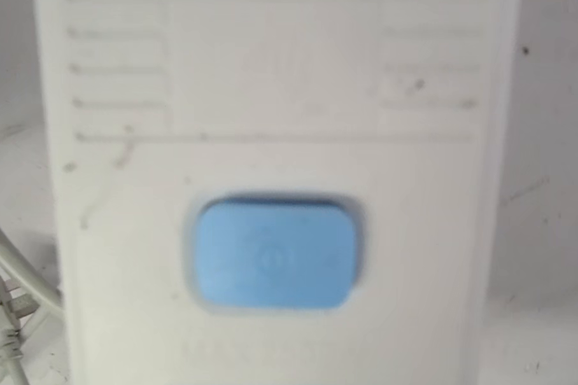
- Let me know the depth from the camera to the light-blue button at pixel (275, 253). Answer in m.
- 0.056 m
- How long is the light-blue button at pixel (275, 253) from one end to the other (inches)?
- 0.9 in
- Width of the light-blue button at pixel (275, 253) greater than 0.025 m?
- nope
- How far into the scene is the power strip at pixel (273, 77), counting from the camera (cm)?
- 5.4 cm
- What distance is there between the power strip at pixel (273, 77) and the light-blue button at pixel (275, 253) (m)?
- 0.021 m
